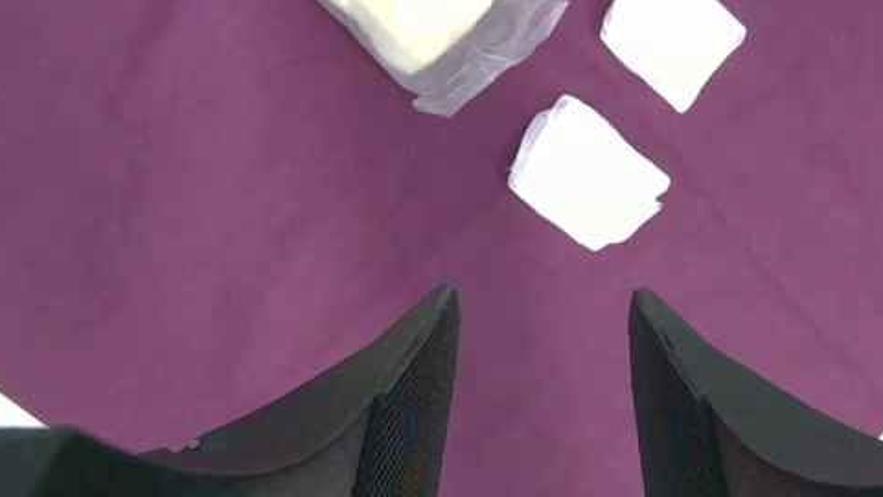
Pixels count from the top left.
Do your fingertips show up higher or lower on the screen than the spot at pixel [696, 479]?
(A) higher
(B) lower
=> A
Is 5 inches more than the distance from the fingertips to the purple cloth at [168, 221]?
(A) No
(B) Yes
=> A
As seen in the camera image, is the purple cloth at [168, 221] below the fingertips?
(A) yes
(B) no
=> B
